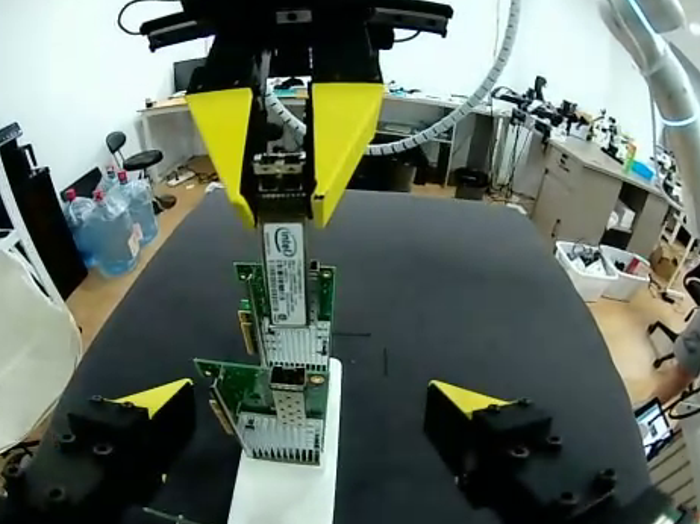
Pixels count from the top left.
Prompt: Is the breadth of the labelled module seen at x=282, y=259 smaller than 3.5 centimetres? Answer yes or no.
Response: Yes

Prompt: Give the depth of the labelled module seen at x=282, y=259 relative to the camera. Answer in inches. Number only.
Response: 4.4

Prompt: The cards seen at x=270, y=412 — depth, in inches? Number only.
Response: 6.5

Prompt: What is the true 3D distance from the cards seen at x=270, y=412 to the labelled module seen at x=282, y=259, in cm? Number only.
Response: 9.9

